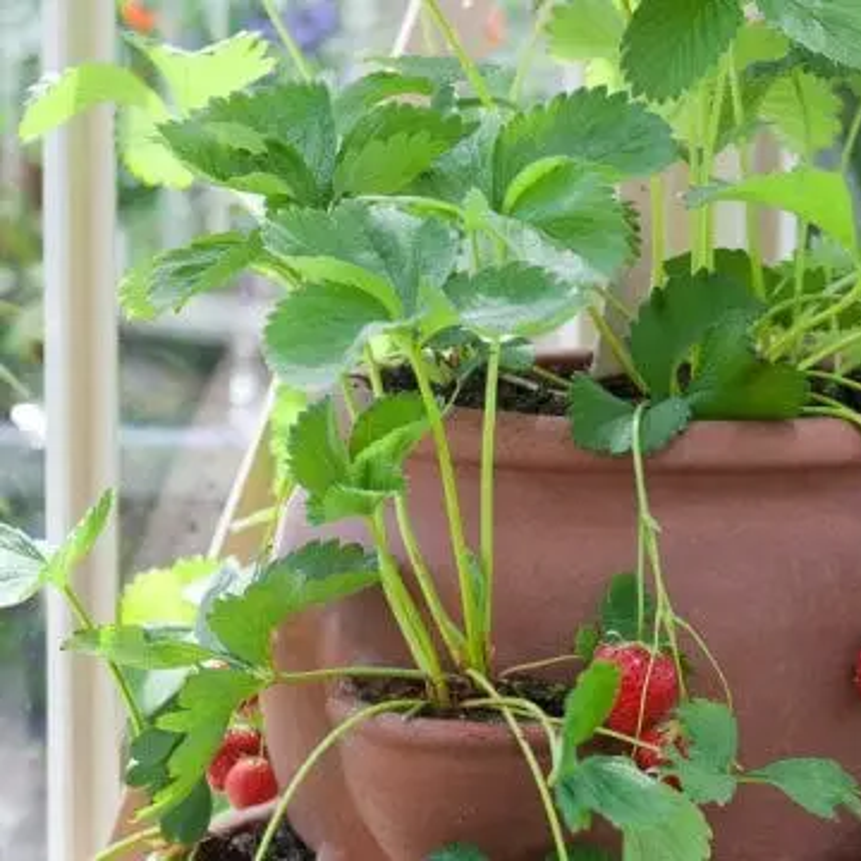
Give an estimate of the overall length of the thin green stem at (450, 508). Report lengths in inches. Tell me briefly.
It comes to about 4.7 inches.
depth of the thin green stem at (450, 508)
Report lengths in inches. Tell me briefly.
Roughly 42.4 inches from the viewpoint.
